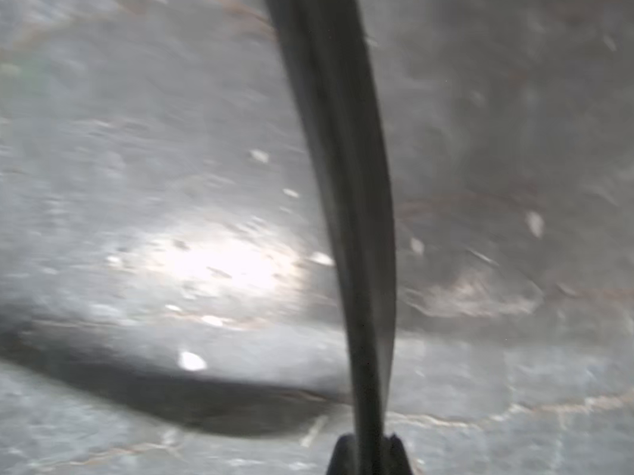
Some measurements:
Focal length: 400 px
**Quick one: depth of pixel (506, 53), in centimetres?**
8.8 centimetres.

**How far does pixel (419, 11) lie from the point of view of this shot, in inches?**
3.5 inches.

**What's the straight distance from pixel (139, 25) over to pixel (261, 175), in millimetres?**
43 millimetres.

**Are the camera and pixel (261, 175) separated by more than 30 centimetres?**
No.

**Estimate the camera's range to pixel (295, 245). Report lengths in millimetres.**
115 millimetres.

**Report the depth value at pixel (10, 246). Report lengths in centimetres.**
13.0 centimetres.

